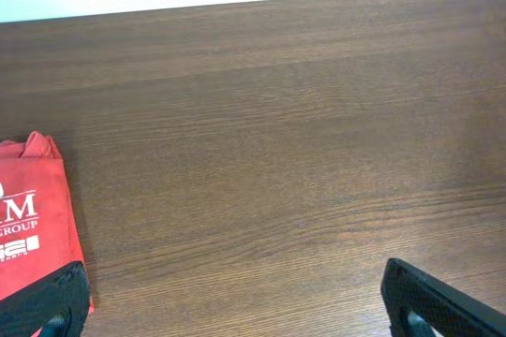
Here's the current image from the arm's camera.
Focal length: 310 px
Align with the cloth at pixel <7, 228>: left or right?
The answer is left.
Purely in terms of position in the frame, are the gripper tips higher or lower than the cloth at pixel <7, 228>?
The gripper tips are lower in the frame.
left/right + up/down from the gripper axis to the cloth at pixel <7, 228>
Shift 23.9 cm left and 12.1 cm down.
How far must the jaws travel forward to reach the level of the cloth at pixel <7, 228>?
18.2 cm or so.
